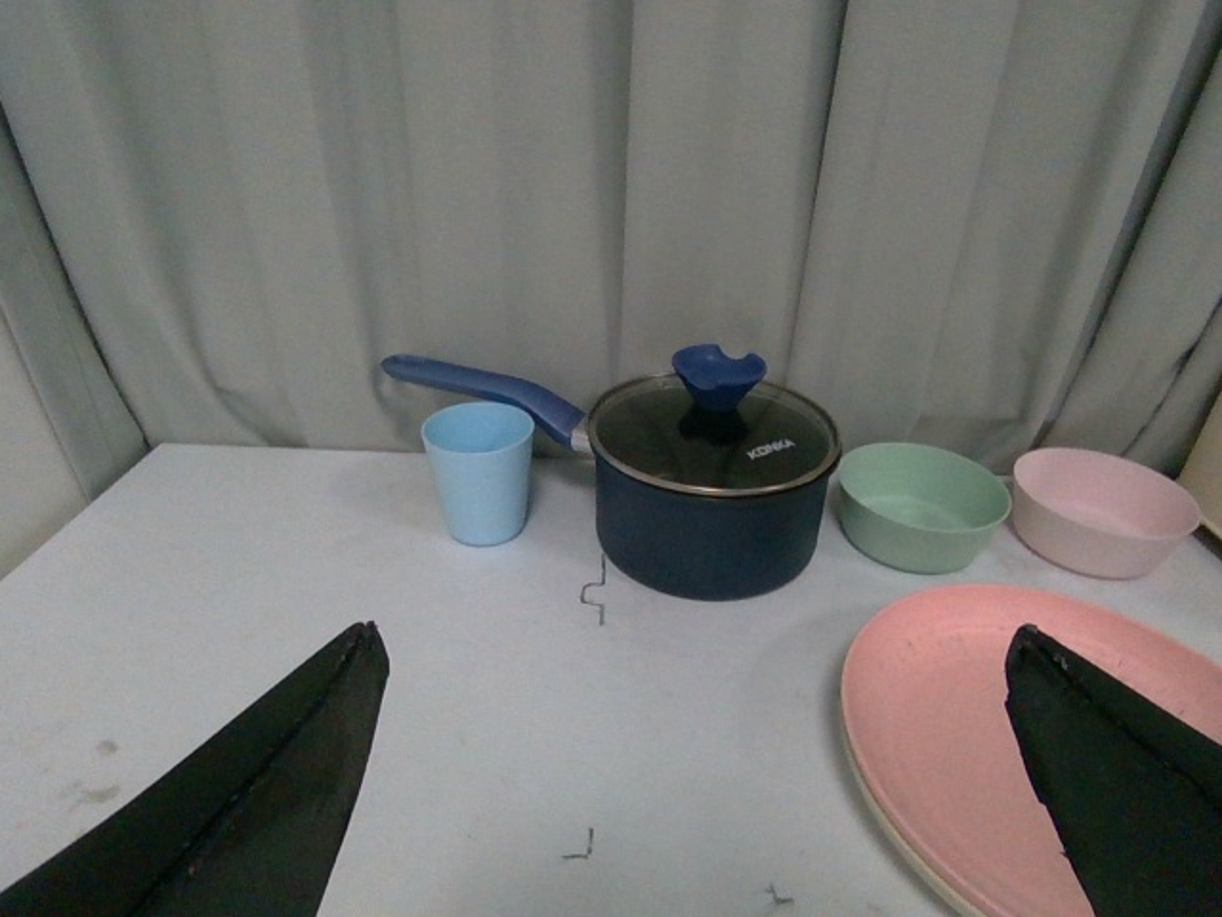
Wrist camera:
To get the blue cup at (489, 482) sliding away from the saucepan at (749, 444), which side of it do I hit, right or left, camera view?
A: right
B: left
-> A: right
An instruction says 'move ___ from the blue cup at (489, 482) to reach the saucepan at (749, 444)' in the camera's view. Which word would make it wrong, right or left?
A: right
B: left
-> B: left
